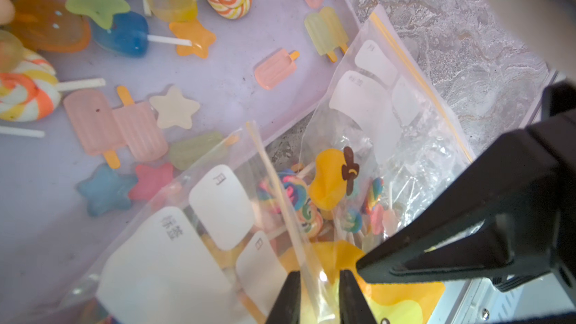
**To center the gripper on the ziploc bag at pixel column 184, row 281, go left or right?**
Left

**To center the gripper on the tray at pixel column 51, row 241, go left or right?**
Left

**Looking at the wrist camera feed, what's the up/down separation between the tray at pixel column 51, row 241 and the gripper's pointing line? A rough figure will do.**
0.01 meters up

